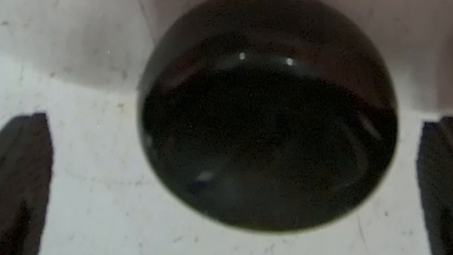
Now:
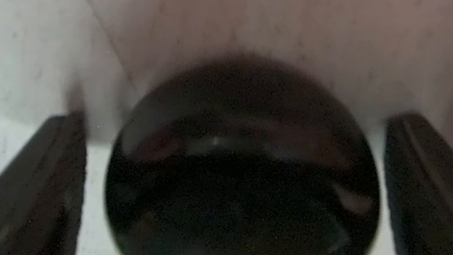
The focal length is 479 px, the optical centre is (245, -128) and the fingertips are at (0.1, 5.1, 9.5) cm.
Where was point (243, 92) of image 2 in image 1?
[268, 12]
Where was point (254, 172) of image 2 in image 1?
[279, 88]
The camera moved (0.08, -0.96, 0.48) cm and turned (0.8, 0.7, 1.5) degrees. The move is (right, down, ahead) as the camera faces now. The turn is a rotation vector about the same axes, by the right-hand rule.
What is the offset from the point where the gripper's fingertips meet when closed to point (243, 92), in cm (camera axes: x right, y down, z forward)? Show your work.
Match in image 1: (268, 12)
Lens distortion: small
With the camera's turn undone = (268, 12) rotated by (-0.8, -0.7, -1.5) degrees = (266, 19)
Disparity in y = 19 - 92 = -73 px
Pixels from centre = 19 - (-128) = 147 px
Depth = (focal length · move down - pixels from centre · move ahead) / disparity = (479 · (-0.96) - 147 · 0.48) / (-73) = (-459.84 - 70.56) / (-73) = -530.4 / (-73) = 7.3 cm
Right of the camera ≈ 0.0 cm
Down from the camera ≈ 3.1 cm
Offset = (right, down, depth) - fingertips = (0.0, 3.1, 7.3) - (0.1, 5.1, 9.5) = (-0.1, -2.0, -2.2) cm
Between the fingers? no
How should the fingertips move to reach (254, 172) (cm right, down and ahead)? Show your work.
Match in image 1: (279, 88)
Lens distortion: small
With the camera's turn undone = (279, 88) rotated by (-0.8, -0.7, -1.5) degrees = (279, 95)
Disparity in y = 95 - 172 = -77 px
Pixels from centre = 95 - (-128) = 223 px
Depth = (focal length · move down - pixels from centre · move ahead) / disparity = (479 · (-0.96) - 223 · 0.48) / (-77) = (-459.84 - 107.04) / (-77) = -566.88 / (-77) = 7.4 cm
Right of the camera ≈ 0.1 cm
Down from the camera ≈ 4.3 cm
Offset = (right, down, depth) - fingertips = (0.1, 4.3, 7.4) - (0.1, 5.1, 9.5) = (0.0, -0.8, -2.1) cm
Between the fingers? maybe
